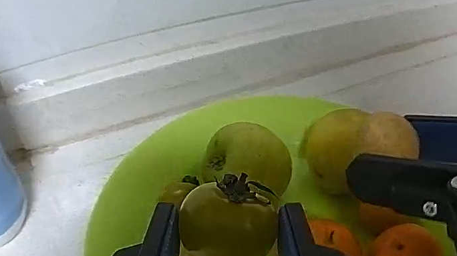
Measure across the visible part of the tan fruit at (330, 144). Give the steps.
Actual size ≈ 4.6 cm
Edge pixels: (319, 185), (340, 109)
Size in pixels = sqrt((340 - 319)^2 + (185 - 109)^2) = 79 px
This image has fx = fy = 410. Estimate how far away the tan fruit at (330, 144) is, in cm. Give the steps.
Depth = focal length * actual size / size in pixels = 410 * 4.6 / 79 = 23.9 cm
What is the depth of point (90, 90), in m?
0.271
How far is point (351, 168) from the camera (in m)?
0.142
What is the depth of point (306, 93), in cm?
32.9
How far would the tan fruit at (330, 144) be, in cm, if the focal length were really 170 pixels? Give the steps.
Depth = focal length * actual size / size in pixels = 170 * 4.6 / 79 = 9.9 cm
